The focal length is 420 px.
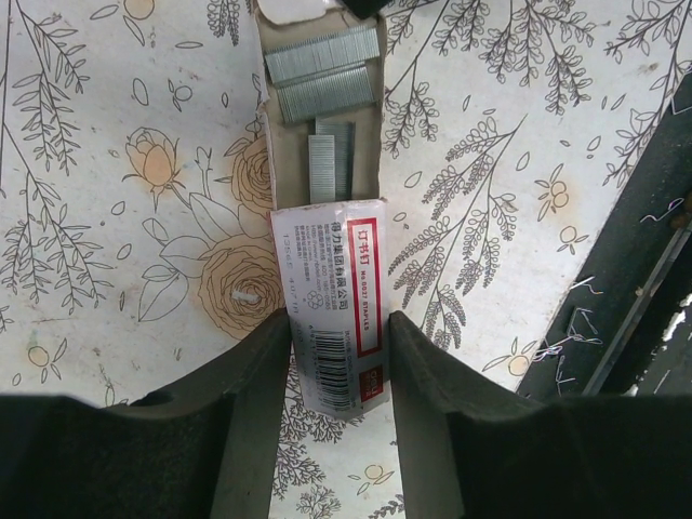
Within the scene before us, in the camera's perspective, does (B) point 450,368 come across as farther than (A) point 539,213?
No

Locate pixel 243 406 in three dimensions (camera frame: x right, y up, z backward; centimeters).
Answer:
(-2.0, -2.7, -8.2)

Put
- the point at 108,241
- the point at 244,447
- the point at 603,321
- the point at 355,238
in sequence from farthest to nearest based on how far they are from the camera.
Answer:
the point at 603,321
the point at 108,241
the point at 355,238
the point at 244,447

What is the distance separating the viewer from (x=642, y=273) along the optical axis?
167mm

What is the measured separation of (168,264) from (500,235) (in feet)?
0.386

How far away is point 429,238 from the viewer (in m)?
0.146

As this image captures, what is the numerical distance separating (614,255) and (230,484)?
0.530ft

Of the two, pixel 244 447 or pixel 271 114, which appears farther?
pixel 271 114

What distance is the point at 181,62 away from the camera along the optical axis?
132 millimetres

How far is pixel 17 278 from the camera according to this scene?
152 mm

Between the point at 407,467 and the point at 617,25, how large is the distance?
0.143 meters

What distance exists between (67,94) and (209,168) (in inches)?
1.98

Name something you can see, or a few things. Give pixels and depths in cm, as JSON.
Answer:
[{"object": "black base rail", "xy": [638, 249], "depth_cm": 16.4}, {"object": "inner tray", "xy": [292, 162], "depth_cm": 13.1}, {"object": "staple box", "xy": [344, 304], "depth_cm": 12.7}]

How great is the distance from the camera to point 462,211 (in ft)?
0.472

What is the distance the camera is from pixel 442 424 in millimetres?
64

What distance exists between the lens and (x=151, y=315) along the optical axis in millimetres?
155

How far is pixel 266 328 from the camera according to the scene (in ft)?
0.406

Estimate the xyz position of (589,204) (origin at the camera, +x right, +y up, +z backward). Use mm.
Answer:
(83, 21, -143)
